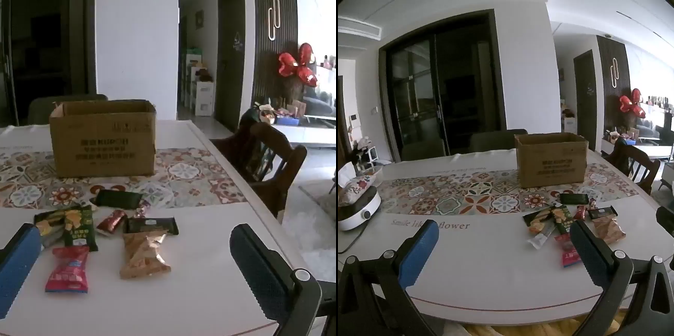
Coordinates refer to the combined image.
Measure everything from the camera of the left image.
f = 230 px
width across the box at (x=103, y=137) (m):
0.227
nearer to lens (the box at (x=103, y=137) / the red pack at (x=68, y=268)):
red pack
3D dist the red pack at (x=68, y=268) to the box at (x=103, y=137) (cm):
29.0
